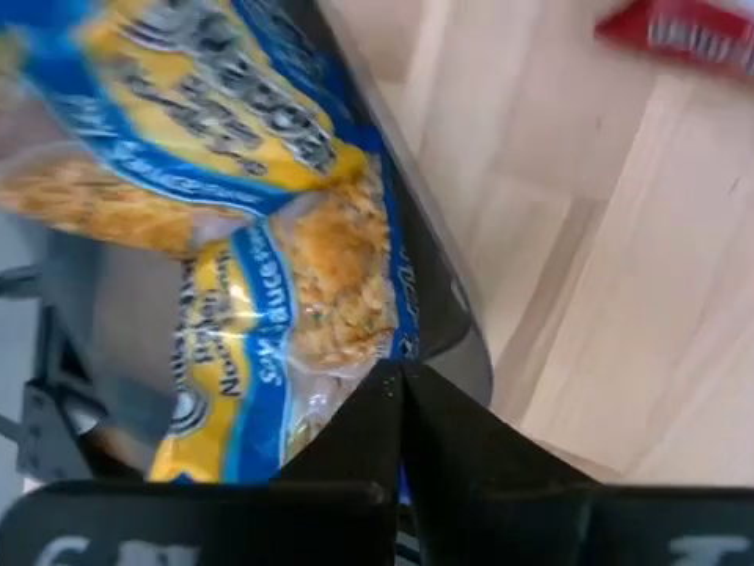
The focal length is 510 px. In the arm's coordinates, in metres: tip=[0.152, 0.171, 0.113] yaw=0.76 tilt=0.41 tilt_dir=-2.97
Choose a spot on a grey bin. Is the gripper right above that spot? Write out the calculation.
Grey bin: pixel (446, 340)
Going straight down, the gripper lands at: (467, 297)
Gap right in the image ≈ -0.008 m
Gap up in the image ≈ -0.020 m
Image right, in the arm's axes = (cos(yaw), sin(yaw)) = (cos(0.76), sin(0.76)) = (0.725, 0.689)
Image up, in the arm's axes = (-sin(yaw), cos(yaw)) = (-0.689, 0.725)
Move = gap right × image right + gap up × image up = -0.008 × (0.725, 0.689) + (-0.020) × (-0.689, 0.725) = (0.008, -0.020) m
New position = tip + move = (0.152, 0.171) + (0.008, -0.020) = (0.160, 0.151) m
Length of the move = √(0.008² + (-0.020)²) = 0.022 m
Lined up (within 0.02 m)? 0.022 ≥ 0.02, so no
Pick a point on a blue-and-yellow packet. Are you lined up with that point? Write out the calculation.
Blue-and-yellow packet: pixel (266, 340)
Going straight down, the gripper lands at: (467, 297)
Gap right in the image ≈ -0.066 m
Gap up in the image ≈ -0.012 m
Image right, in the arm's axes = (cos(yaw), sin(yaw)) = (cos(0.76), sin(0.76)) = (0.725, 0.689)
Image up, in the arm's axes = (-sin(yaw), cos(yaw)) = (-0.689, 0.725)
Move = gap right × image right + gap up × image up = -0.066 × (0.725, 0.689) + (-0.012) × (-0.689, 0.725) = (-0.040, -0.054) m
New position = tip + move = (0.152, 0.171) + (-0.040, -0.054) = (0.112, 0.117) m
Length of the move = √((-0.040)² + (-0.054)²) = 0.067 m
Lined up (within 0.02 m)? 0.067 ≥ 0.02, so no
